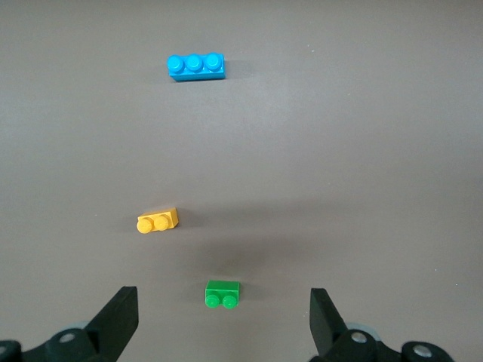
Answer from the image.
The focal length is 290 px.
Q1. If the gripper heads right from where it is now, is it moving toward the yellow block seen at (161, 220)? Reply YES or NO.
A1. NO

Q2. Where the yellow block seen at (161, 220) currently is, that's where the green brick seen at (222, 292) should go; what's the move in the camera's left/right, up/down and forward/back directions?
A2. left: 10.6 cm, up: 13.7 cm, back: 2.3 cm

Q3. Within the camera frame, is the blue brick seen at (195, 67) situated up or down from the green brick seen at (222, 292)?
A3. up

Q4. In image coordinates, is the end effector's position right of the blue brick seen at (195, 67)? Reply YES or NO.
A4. YES

